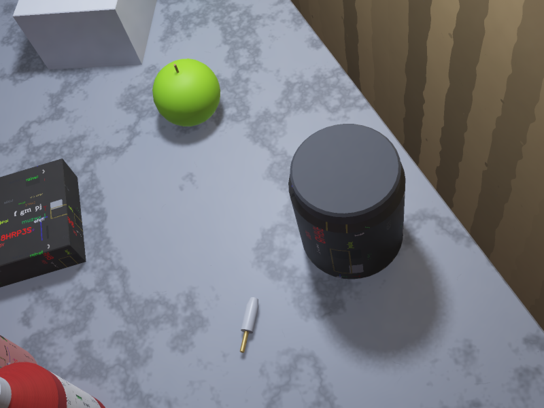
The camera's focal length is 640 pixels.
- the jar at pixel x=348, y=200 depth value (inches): 17.8
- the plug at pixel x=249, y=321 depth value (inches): 20.7
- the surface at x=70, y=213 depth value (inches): 23.1
